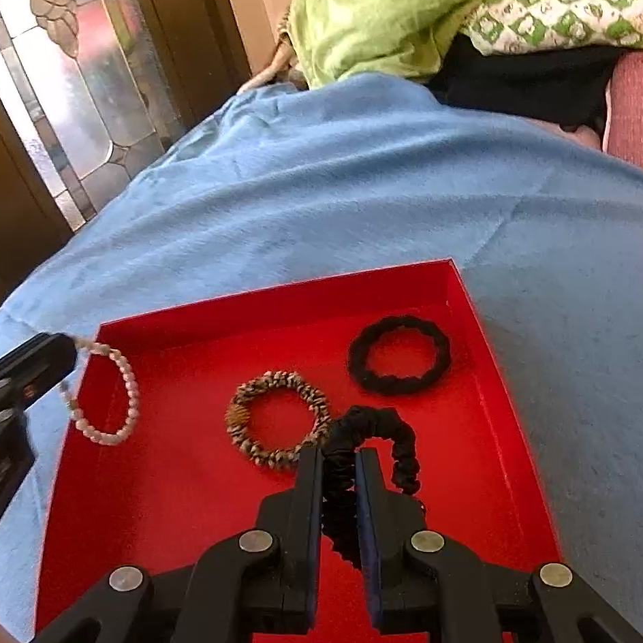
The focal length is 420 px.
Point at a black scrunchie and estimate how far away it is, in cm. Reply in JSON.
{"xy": [359, 370], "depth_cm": 23.4}
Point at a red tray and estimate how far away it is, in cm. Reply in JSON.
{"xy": [159, 497], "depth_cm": 20.7}
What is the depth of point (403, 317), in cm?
24.9
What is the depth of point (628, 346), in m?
0.22
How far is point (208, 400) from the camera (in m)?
0.24
